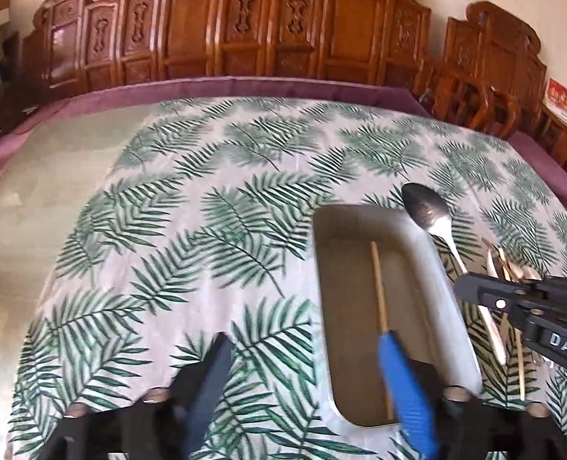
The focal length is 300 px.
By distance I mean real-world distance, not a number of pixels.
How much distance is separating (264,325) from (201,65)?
124.5 centimetres

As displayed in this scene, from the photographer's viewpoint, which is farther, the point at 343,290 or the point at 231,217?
the point at 231,217

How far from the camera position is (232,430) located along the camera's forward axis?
0.184 metres

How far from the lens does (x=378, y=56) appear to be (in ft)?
3.613

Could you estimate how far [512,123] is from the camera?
70.0 cm

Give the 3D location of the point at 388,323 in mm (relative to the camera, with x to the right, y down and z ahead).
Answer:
(99, 88, 257)

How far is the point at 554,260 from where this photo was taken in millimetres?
341

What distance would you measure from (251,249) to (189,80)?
1.080m

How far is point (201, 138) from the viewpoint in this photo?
0.487m

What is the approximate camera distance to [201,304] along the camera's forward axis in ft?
0.866

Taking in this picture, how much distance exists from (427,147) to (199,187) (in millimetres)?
446

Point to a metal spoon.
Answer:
(429, 214)

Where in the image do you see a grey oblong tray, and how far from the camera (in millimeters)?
(436, 272), 249 millimeters

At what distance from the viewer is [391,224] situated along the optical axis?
30.6 cm

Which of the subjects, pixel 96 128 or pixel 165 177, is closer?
pixel 165 177

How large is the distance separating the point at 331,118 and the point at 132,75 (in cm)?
108.7

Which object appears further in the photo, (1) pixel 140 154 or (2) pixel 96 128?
(2) pixel 96 128

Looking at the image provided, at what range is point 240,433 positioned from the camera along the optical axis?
7.22 inches

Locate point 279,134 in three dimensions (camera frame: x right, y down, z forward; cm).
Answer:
(-0.8, -16.9, 50.7)
